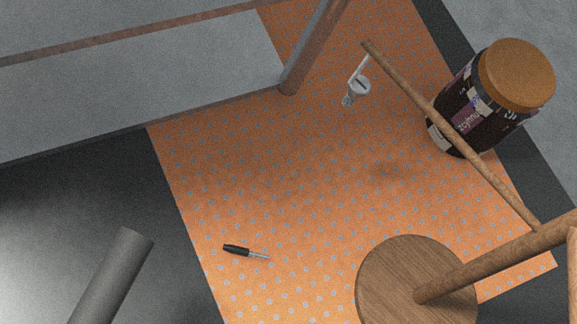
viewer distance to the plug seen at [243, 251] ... 54.1 centimetres
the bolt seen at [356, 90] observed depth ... 43.7 centimetres
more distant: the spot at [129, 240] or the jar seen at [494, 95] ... the jar seen at [494, 95]
